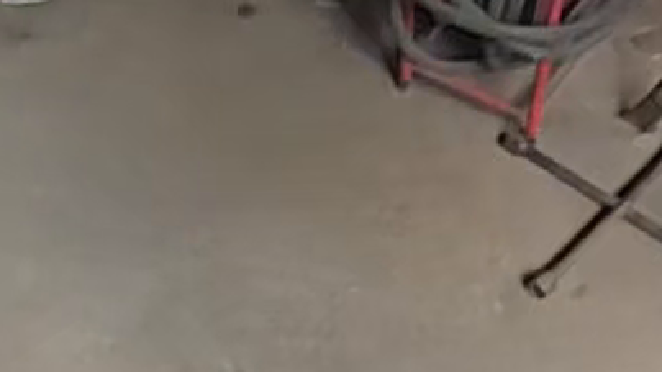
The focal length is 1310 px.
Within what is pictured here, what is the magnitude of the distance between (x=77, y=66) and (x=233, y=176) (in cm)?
31.1

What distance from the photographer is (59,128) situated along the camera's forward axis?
184.1 centimetres

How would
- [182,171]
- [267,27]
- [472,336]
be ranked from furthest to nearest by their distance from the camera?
[267,27], [182,171], [472,336]

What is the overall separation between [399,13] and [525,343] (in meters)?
0.52

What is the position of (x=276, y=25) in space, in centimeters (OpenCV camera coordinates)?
(-8.3, -24.0, 197.0)

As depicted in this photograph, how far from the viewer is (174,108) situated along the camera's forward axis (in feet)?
6.16

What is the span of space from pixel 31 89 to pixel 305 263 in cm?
50.2

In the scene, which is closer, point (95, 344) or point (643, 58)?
point (95, 344)

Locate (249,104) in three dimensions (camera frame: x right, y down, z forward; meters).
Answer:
(-0.117, -0.117, 1.880)

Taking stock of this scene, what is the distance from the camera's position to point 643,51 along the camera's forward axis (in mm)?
1870

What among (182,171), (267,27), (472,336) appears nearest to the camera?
(472,336)

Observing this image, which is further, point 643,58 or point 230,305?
point 643,58

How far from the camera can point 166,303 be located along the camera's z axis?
5.361 ft

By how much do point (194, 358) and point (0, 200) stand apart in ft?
1.22

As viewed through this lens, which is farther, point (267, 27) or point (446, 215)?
point (267, 27)

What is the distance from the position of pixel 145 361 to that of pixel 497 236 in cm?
48.2

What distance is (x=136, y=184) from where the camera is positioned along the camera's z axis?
5.781 ft

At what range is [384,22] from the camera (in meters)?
1.89

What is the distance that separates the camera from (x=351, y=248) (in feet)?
5.60

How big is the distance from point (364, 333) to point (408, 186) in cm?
24.2

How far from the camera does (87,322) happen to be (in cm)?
166.9

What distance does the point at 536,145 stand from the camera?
179.8cm

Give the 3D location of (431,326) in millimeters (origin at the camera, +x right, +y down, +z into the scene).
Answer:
(126, 176, 1634)
